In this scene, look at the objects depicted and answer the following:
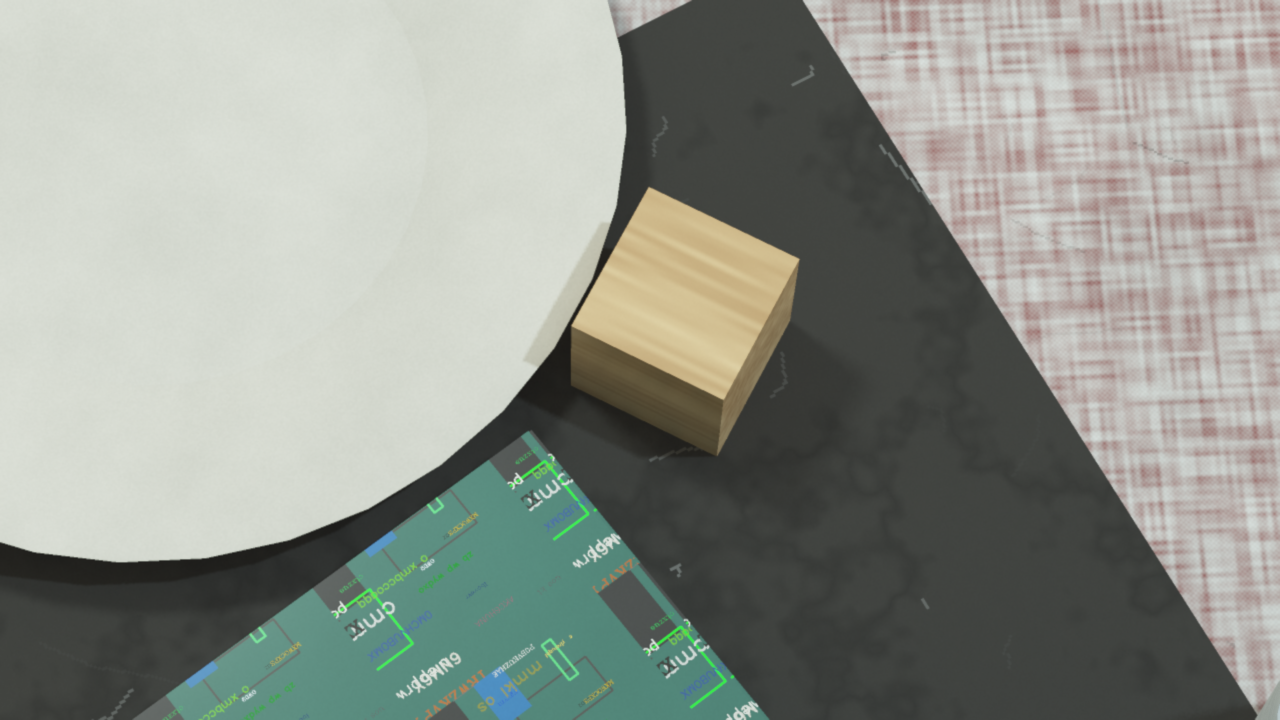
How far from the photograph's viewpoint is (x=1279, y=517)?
3.303 feet

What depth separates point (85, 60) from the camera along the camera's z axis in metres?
1.040

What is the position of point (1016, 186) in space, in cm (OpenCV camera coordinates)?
(9.9, -4.6, 103.8)

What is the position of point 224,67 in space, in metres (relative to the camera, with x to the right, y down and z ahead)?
(-0.110, -0.077, 1.040)

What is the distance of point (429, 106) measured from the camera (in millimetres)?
1037

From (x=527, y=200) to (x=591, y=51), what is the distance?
44 mm

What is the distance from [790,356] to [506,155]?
0.091m

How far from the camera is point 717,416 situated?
982 millimetres

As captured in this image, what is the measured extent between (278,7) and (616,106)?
0.097 meters

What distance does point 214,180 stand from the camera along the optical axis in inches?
40.50

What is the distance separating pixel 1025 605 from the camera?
0.996 metres

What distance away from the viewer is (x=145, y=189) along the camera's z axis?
102.7 cm

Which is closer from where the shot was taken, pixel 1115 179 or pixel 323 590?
pixel 323 590

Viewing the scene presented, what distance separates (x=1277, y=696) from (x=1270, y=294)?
171 millimetres

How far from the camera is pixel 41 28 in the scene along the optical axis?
3.422 feet

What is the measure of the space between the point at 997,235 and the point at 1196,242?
0.172 ft

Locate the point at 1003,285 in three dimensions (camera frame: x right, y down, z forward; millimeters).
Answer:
(95, -19, 1028)

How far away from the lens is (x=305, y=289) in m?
1.018

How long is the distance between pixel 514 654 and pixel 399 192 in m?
0.135
